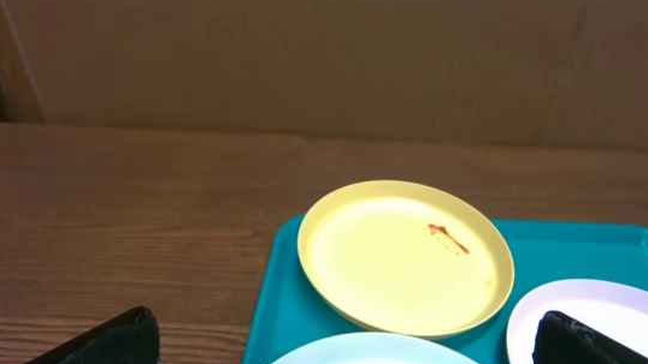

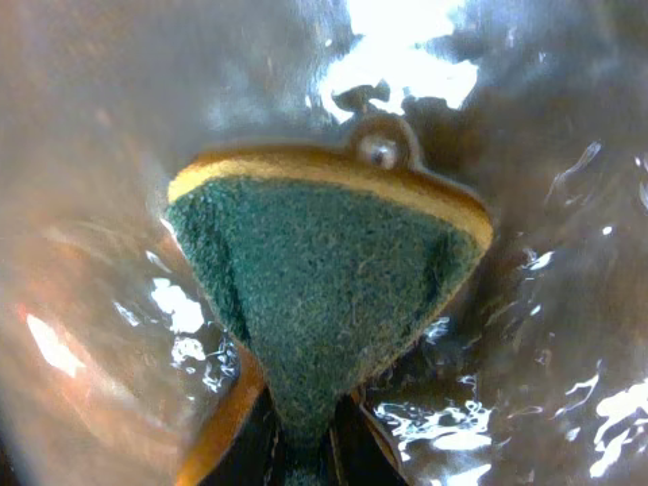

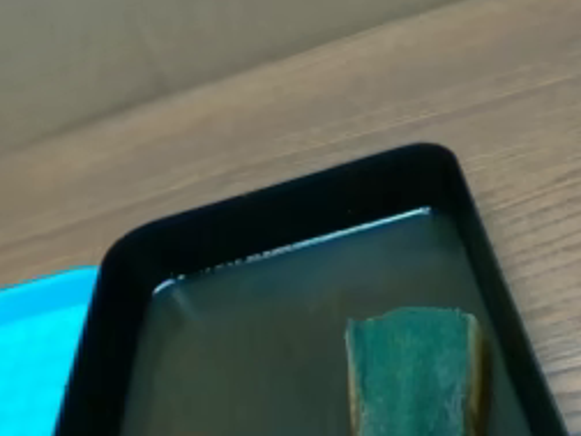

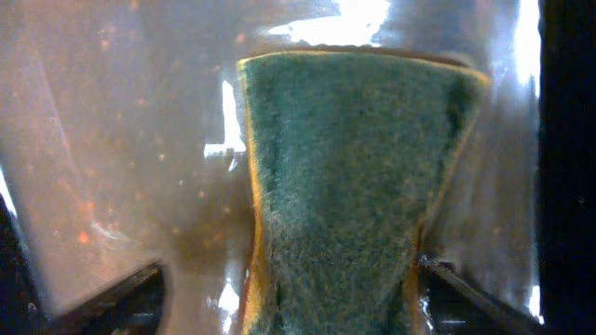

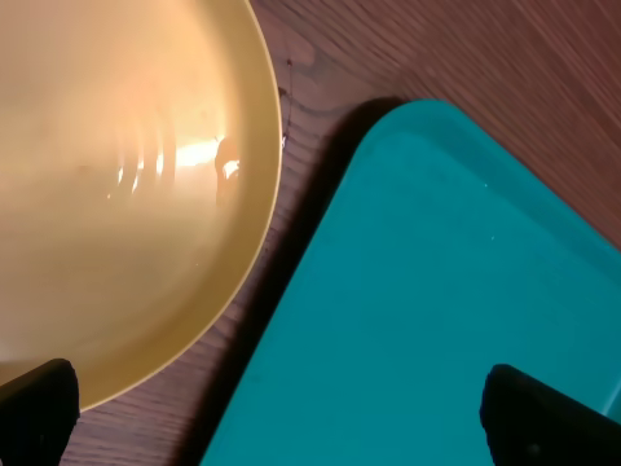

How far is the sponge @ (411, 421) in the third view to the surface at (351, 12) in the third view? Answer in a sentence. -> The estimated distance from the surface at (351, 12) in the third view to the sponge @ (411, 421) in the third view is 42.3cm.
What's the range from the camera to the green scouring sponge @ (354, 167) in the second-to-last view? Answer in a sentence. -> The photo places the green scouring sponge @ (354, 167) in the second-to-last view at a depth of 8.4cm.
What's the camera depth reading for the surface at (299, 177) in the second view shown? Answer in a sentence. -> The camera is separated from the surface at (299, 177) in the second view shown by 8.2cm.
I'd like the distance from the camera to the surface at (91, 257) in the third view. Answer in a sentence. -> The depth of the surface at (91, 257) in the third view is 48.0cm.
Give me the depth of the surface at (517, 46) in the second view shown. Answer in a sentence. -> The surface at (517, 46) in the second view shown has a depth from the camera of 8.2cm.
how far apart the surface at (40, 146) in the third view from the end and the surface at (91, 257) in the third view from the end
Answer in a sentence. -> Going straight from the surface at (40, 146) in the third view from the end to the surface at (91, 257) in the third view from the end covers 21.3cm.
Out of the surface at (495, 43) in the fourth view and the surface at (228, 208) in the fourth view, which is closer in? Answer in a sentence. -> Checking the surface at (495, 43) in the fourth view against the surface at (228, 208) in the fourth view, the one with less depth is the surface at (495, 43) in the fourth view.
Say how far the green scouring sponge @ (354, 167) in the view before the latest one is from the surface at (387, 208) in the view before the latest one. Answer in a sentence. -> Measured in 3D, the distance from the green scouring sponge @ (354, 167) in the view before the latest one to the surface at (387, 208) in the view before the latest one is 1.6cm.
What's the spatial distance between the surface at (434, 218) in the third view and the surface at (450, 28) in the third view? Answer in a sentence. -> The distance of the surface at (434, 218) in the third view from the surface at (450, 28) in the third view is about 23.3cm.
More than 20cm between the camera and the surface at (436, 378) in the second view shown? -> No
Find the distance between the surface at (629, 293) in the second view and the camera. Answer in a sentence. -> The distance from the camera to the surface at (629, 293) in the second view is 9.1cm.
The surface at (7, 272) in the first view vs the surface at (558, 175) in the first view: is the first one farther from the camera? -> No
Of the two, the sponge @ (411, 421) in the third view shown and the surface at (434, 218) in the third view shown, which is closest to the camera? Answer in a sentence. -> In the depth comparison of the sponge @ (411, 421) in the third view shown and the surface at (434, 218) in the third view shown, the closer one is the sponge @ (411, 421) in the third view shown.
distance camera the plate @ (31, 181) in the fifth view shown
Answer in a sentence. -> The camera sees the plate @ (31, 181) in the fifth view shown at a depth of 14.3cm.
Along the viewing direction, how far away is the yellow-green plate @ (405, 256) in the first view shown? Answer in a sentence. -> From the lens, the yellow-green plate @ (405, 256) in the first view shown is about 35.8cm away.
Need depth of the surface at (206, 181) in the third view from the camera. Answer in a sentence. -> The surface at (206, 181) in the third view has a depth from the camera of 50.4cm.
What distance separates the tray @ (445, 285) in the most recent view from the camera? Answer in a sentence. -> As far as I can tell, the tray @ (445, 285) in the most recent view is 26.8cm from the camera.
